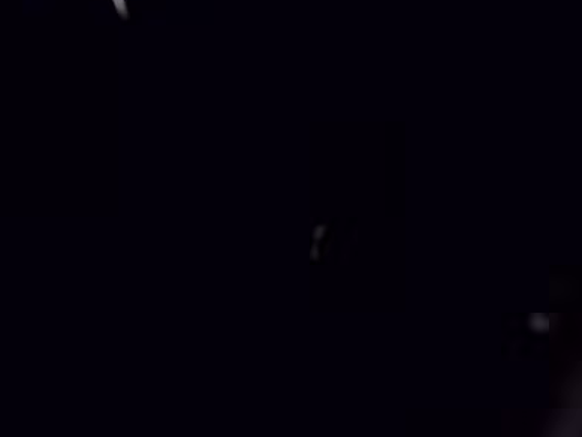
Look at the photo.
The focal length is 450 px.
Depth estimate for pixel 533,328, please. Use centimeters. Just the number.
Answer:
3.8
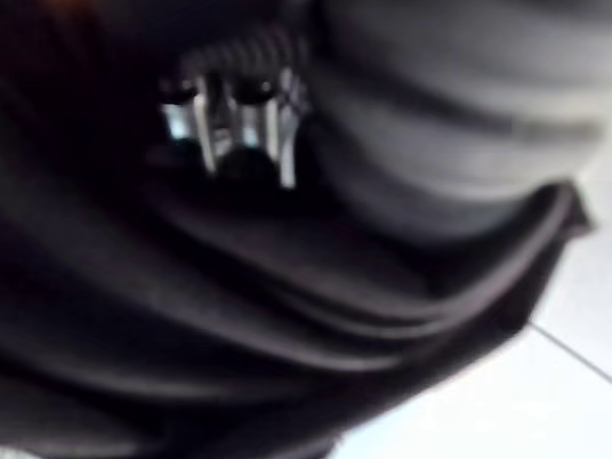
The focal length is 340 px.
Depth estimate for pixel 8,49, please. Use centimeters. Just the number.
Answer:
7.0
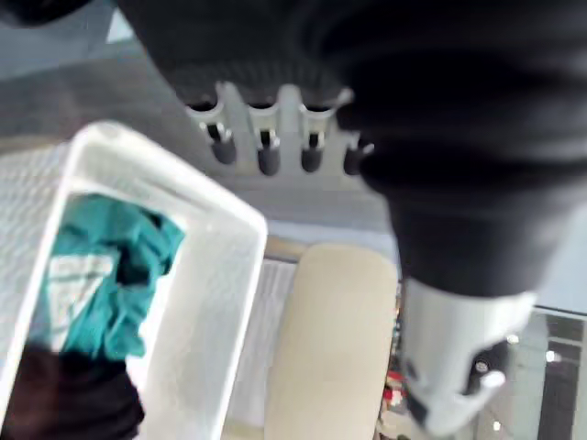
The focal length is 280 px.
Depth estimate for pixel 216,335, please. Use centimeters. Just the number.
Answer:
35.7
